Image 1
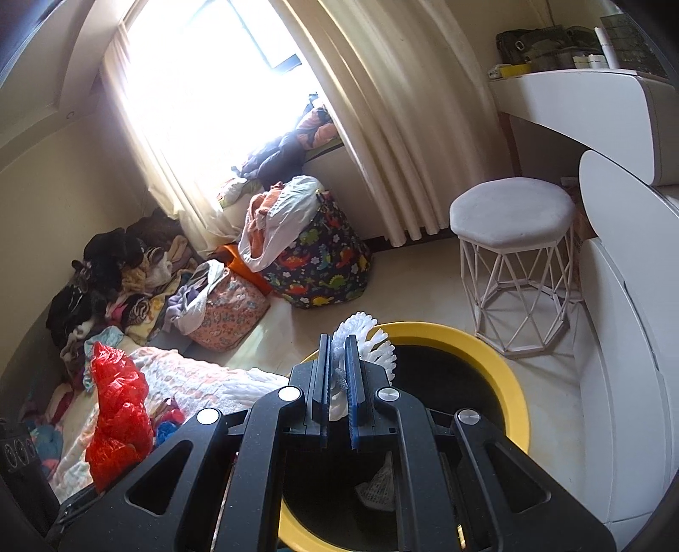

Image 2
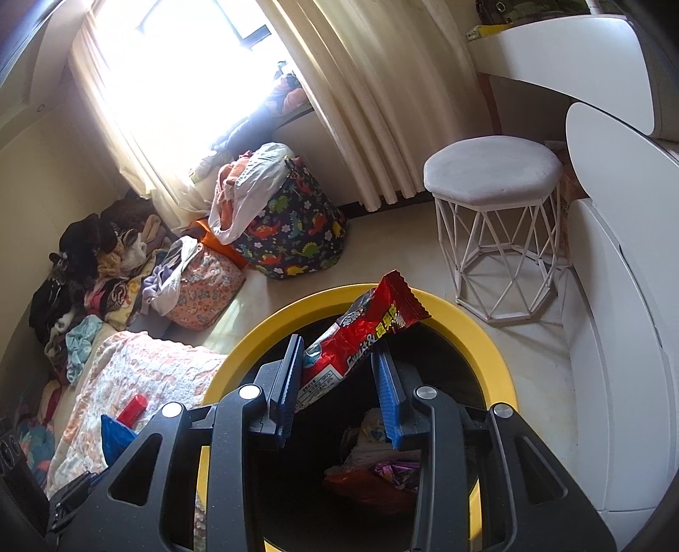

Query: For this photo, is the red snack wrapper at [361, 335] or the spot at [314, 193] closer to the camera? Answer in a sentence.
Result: Comparing the red snack wrapper at [361, 335] with the spot at [314, 193], the nearer to the camera is the red snack wrapper at [361, 335].
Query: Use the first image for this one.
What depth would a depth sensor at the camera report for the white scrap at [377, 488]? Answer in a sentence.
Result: The camera sees the white scrap at [377, 488] at a depth of 30 cm.
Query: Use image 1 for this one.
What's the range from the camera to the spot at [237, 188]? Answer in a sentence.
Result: Measured from the camera, the spot at [237, 188] is 156 cm away.
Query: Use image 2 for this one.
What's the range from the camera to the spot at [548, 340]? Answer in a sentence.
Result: The range from the camera to the spot at [548, 340] is 54 cm.
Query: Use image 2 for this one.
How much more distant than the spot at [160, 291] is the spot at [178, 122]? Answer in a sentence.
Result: Taking the spot at [160, 291] as the reference, the spot at [178, 122] is farther away by 20 cm.
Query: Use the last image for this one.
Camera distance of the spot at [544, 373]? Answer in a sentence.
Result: The spot at [544, 373] sits 49 cm from the camera.
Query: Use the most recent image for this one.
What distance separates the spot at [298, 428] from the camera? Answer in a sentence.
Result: Along the camera's viewing axis, the spot at [298, 428] is 29 cm out.
